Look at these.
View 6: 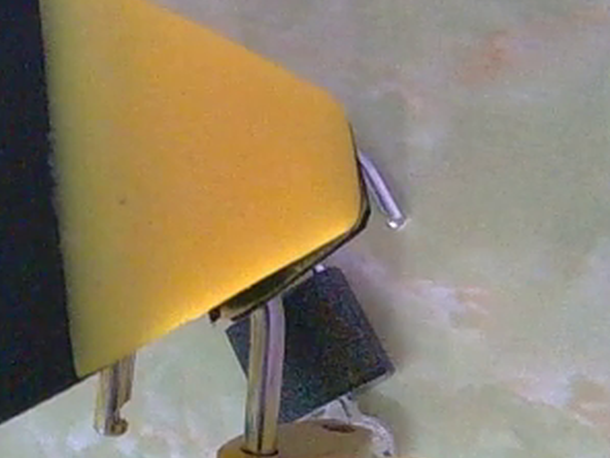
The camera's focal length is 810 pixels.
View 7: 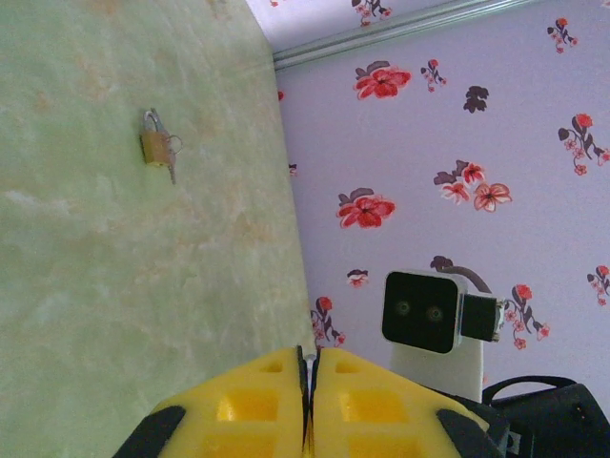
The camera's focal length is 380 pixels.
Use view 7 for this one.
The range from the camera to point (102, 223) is 9.1 in.
